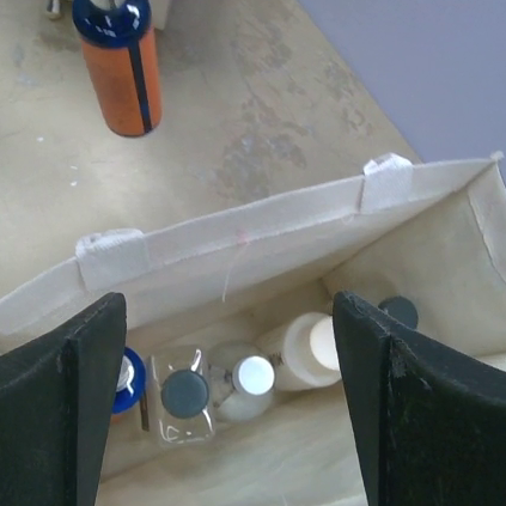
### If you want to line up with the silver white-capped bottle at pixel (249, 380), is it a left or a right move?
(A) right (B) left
(A) right

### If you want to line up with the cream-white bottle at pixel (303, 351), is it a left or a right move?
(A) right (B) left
(A) right

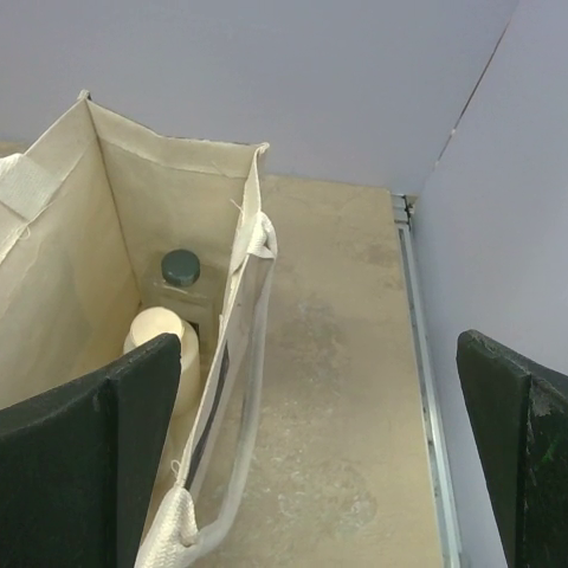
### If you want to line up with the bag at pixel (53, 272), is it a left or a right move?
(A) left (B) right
(A) left

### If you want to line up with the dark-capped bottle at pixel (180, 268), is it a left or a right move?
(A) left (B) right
(A) left

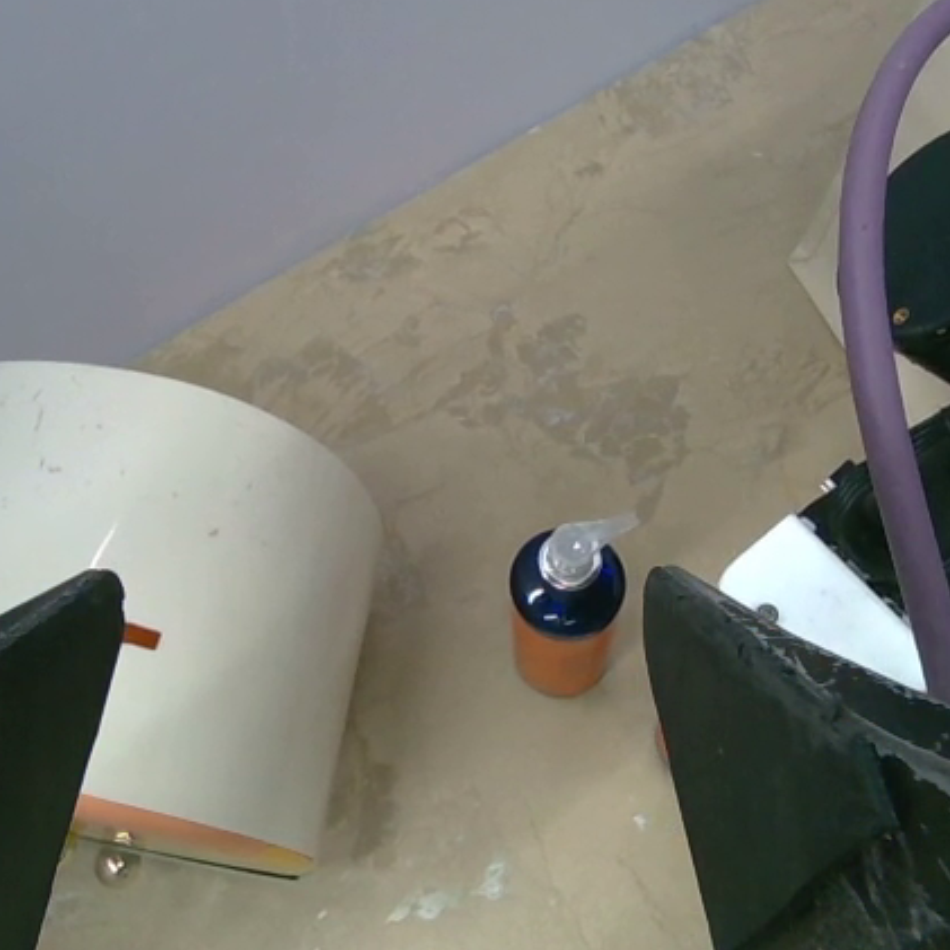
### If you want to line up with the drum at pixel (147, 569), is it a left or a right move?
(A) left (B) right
(A) left

